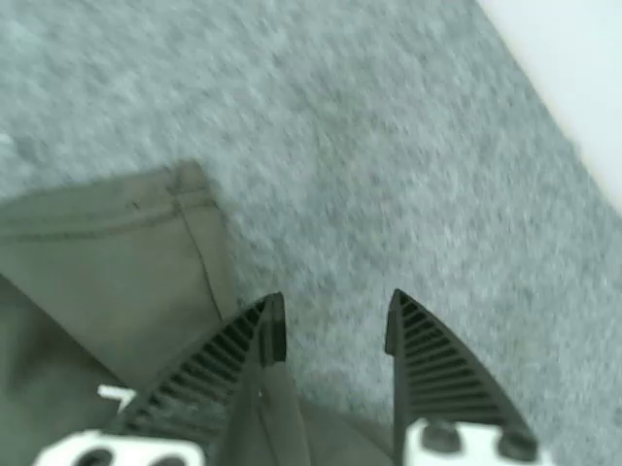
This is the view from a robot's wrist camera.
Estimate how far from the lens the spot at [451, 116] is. 229mm or so.
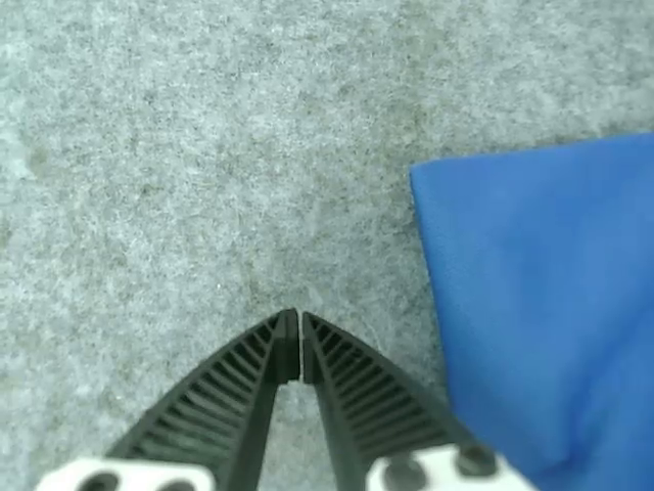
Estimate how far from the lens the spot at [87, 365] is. 152mm or so.
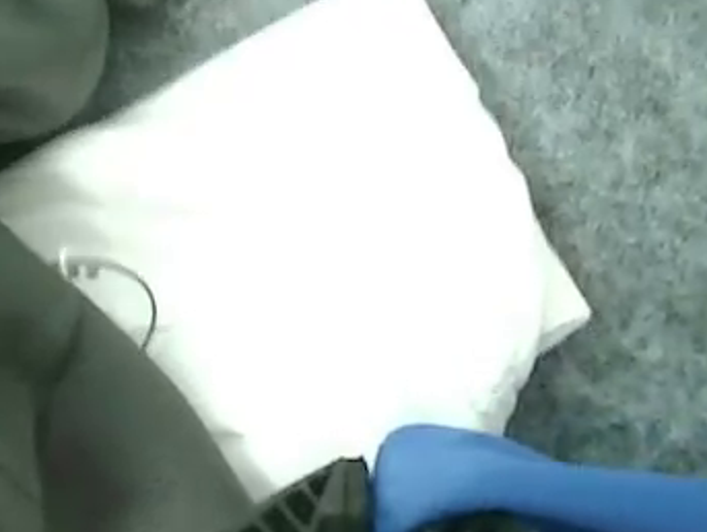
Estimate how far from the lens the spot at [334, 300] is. 145mm or so.
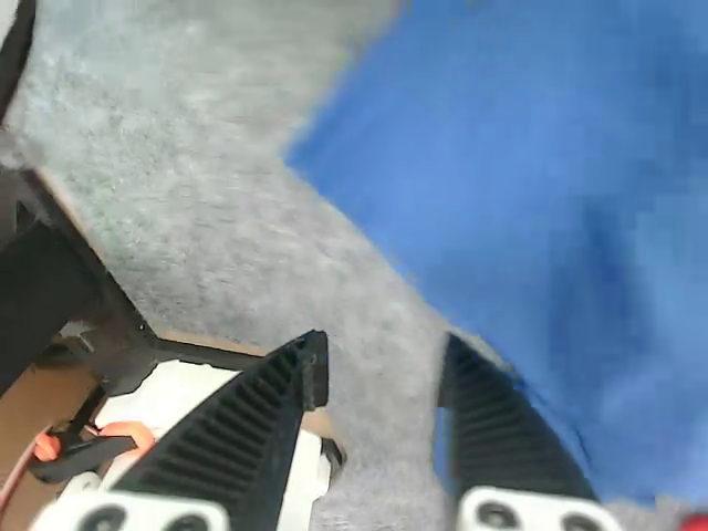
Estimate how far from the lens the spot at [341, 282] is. 195mm or so.
